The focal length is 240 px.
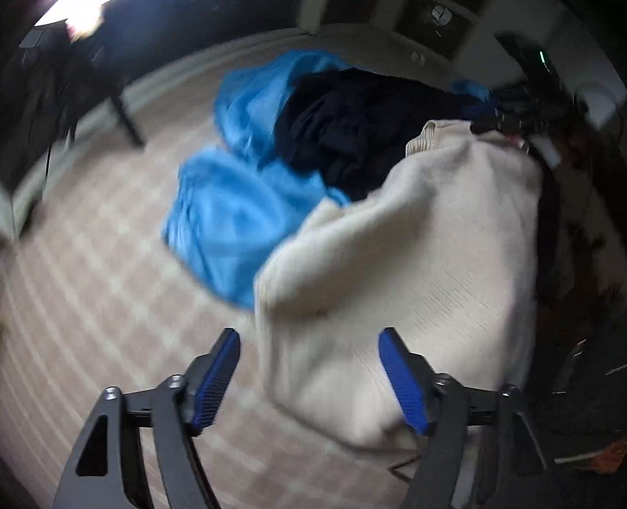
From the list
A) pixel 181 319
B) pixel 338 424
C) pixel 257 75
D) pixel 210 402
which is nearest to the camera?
pixel 210 402

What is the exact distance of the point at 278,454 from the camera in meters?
0.183

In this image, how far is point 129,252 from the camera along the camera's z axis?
22.7 centimetres

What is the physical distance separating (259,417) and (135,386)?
0.443 feet

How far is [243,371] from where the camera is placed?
0.211 metres

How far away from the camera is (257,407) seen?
200mm

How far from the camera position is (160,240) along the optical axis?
9.49 inches

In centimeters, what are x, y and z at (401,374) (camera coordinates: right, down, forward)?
(3.2, 4.3, 7.7)

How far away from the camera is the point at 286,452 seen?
186mm

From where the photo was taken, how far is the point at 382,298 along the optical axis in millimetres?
185

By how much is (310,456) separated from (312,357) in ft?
0.433

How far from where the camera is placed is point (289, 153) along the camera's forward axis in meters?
0.246

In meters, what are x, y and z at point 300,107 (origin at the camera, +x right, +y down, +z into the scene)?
(-0.015, -0.179, 0.259)

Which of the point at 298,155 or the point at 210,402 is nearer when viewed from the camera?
the point at 210,402

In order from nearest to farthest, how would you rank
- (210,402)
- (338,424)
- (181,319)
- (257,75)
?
1. (210,402)
2. (338,424)
3. (181,319)
4. (257,75)

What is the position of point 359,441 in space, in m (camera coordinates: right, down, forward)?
(0.036, 0.144, 0.148)

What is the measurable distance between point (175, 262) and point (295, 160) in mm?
169

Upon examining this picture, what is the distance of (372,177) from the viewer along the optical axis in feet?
0.814

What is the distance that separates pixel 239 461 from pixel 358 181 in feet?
1.040

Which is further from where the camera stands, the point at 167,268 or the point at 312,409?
the point at 167,268

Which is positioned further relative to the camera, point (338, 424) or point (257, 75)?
point (257, 75)

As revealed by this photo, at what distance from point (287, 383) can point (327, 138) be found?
23.6 centimetres

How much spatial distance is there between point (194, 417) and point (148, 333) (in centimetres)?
20.6
